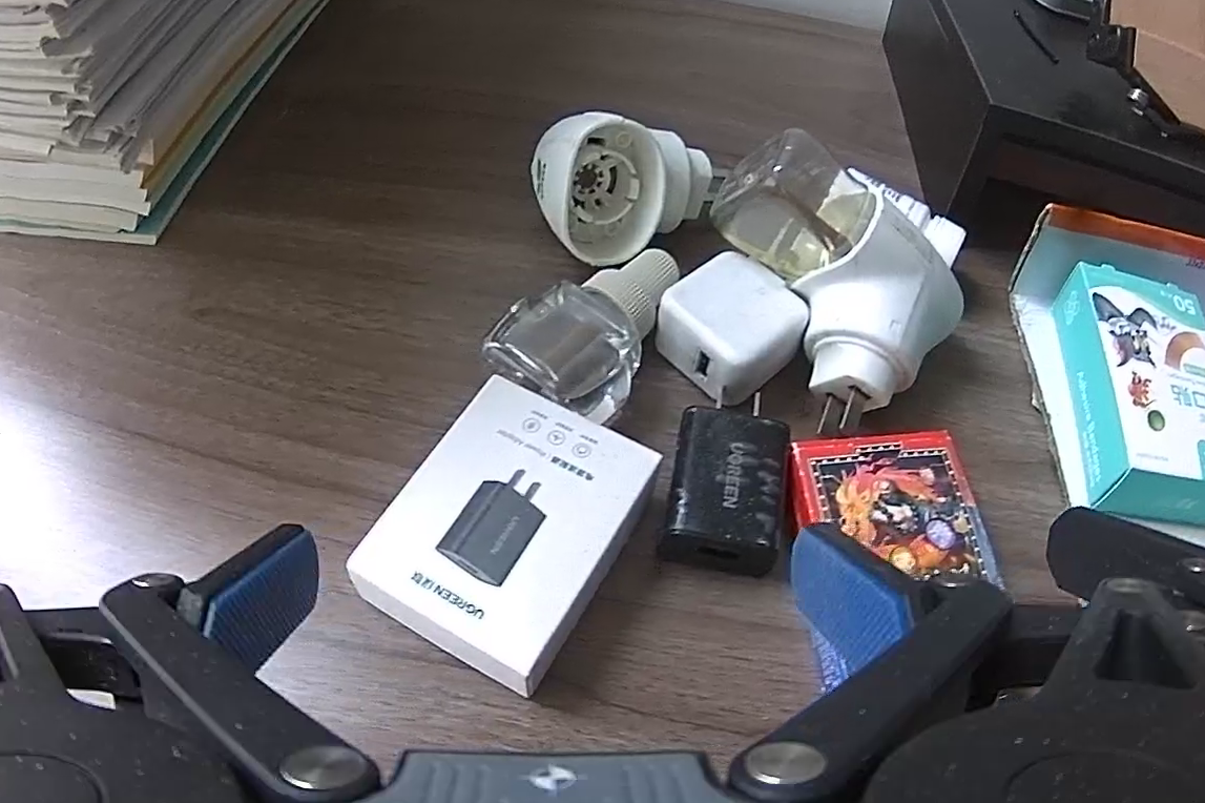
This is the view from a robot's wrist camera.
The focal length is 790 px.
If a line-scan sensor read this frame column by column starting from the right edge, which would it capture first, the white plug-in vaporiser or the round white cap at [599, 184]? the white plug-in vaporiser
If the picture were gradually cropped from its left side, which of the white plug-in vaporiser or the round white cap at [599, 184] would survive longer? the white plug-in vaporiser
